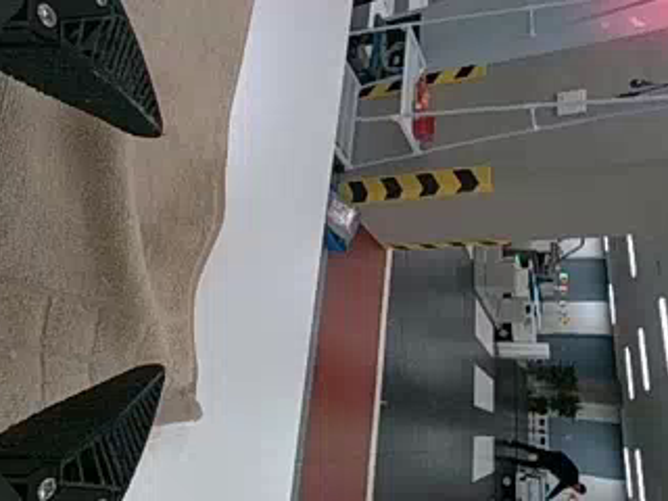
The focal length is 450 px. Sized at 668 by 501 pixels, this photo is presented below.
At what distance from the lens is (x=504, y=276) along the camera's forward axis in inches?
261.81

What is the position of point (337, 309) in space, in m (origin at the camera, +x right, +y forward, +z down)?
(0.018, 2.433, 0.318)

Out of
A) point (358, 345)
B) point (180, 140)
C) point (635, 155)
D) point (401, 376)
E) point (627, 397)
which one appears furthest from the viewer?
point (627, 397)

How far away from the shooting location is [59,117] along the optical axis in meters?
0.269

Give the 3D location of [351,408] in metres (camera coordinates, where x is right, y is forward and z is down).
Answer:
(0.100, 2.541, 0.884)

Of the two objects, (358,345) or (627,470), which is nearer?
(358,345)

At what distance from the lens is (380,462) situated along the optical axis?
2917 mm

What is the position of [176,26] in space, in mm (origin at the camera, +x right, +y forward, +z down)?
(-119, 341, -169)

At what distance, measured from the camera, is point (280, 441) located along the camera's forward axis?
1.439 feet

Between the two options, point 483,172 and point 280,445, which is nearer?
point 280,445

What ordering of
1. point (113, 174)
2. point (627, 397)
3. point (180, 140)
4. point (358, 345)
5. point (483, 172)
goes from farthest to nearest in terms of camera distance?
point (627, 397), point (358, 345), point (483, 172), point (180, 140), point (113, 174)

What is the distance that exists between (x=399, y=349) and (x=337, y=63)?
2.996m

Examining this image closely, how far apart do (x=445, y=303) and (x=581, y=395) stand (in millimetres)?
10186

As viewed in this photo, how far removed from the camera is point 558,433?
1246.4 centimetres

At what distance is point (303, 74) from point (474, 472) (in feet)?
20.905

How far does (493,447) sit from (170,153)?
820.8 cm

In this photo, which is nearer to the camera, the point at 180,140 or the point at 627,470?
the point at 180,140

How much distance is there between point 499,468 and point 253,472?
8720mm

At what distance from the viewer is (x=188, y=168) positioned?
351 millimetres

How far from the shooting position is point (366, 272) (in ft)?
9.317

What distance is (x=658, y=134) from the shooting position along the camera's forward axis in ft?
5.961

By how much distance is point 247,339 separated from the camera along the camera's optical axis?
40.4 cm

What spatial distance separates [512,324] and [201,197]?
29.370ft
